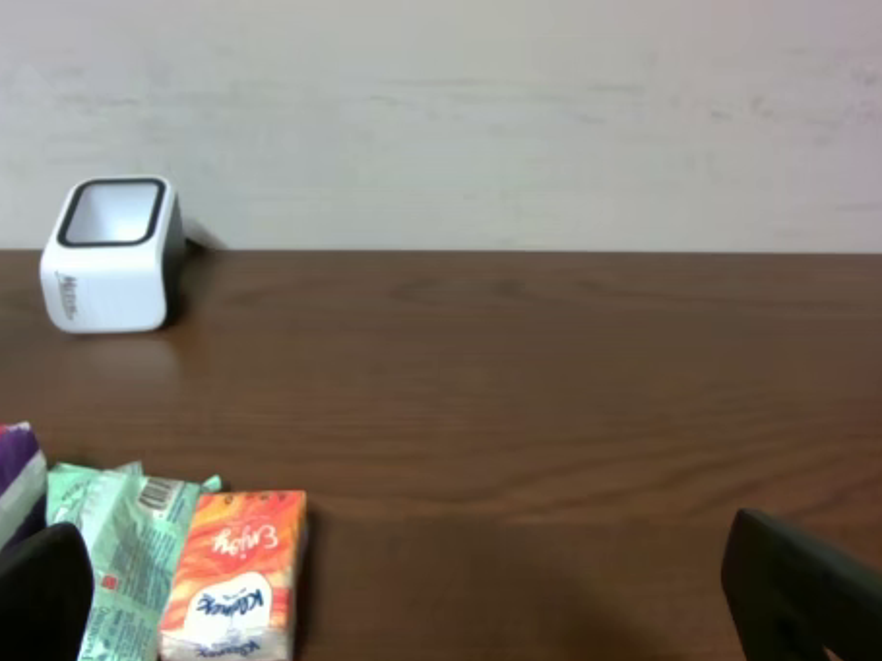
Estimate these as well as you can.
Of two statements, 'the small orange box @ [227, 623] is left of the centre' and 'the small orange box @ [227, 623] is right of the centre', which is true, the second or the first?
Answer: The first
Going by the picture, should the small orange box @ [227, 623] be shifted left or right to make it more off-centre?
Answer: Left
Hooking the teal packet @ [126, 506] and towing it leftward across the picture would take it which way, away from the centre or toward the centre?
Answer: Away from the centre
